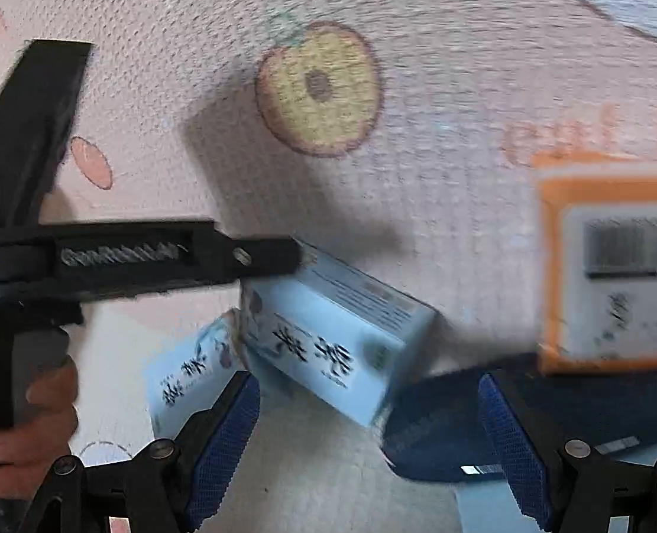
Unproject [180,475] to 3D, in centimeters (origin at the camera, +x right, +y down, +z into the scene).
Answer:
(-3.5, 4.7, 6.8)

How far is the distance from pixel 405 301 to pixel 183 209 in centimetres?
15.7

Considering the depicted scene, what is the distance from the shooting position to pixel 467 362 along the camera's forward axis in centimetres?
19.1

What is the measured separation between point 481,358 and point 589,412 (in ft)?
0.25

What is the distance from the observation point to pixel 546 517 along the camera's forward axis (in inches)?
2.04

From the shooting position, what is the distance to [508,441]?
0.08 meters

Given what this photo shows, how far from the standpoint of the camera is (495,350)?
18.2cm

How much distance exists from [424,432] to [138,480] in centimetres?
13.0

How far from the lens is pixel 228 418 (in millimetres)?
90

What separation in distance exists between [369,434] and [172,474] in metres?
0.16

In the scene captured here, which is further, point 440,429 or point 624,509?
point 440,429

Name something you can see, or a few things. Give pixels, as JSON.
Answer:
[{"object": "pink mat", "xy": [423, 55]}]

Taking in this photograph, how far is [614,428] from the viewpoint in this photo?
105 millimetres

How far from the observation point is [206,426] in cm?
8.4

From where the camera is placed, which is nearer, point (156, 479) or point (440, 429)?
point (156, 479)

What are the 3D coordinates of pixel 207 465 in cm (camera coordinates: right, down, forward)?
(-3.0, 4.7, 7.4)

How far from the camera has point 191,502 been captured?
6.2cm
